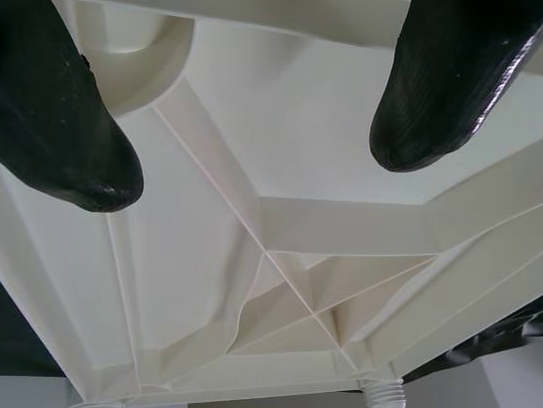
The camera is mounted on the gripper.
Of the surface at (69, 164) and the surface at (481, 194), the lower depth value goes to the surface at (69, 164).
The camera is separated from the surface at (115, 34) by 11.9 cm.
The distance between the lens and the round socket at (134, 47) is 12.3 cm.
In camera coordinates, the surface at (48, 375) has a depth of 37.7 cm.
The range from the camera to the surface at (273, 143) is 16.3 cm.
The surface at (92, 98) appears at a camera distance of 8.5 cm.
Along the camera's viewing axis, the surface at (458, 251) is 24.5 cm out.
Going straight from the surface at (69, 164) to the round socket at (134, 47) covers 6.2 cm.
